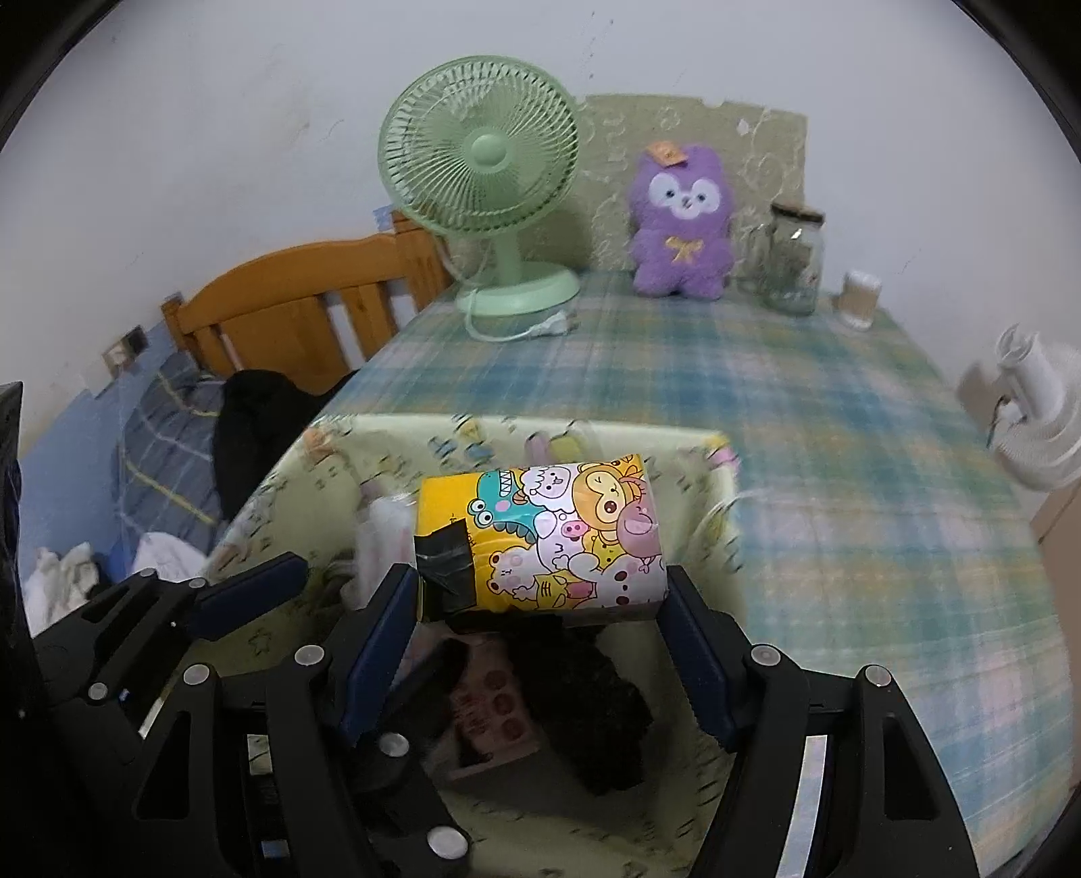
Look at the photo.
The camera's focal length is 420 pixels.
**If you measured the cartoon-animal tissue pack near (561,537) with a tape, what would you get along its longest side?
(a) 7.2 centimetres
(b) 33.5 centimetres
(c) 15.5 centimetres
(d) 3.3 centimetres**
(a)

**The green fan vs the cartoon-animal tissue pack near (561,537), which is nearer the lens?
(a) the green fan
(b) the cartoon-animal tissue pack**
(b)

